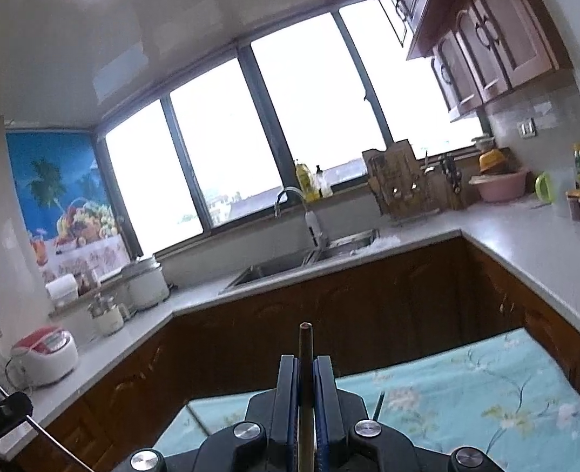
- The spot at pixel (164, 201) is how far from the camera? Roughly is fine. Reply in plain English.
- From the lens, the spot at pixel (164, 201) is about 83 in away.
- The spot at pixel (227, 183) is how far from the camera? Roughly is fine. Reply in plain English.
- From the lens, the spot at pixel (227, 183) is about 78 in away.
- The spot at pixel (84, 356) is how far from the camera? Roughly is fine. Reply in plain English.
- From the lens, the spot at pixel (84, 356) is about 47 in away.
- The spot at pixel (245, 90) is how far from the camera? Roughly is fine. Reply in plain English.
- From the lens, the spot at pixel (245, 90) is about 73 in away.
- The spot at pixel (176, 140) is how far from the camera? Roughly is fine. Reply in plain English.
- From the lens, the spot at pixel (176, 140) is about 79 in away.
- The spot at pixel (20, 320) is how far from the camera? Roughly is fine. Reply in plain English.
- From the lens, the spot at pixel (20, 320) is about 45 in away.
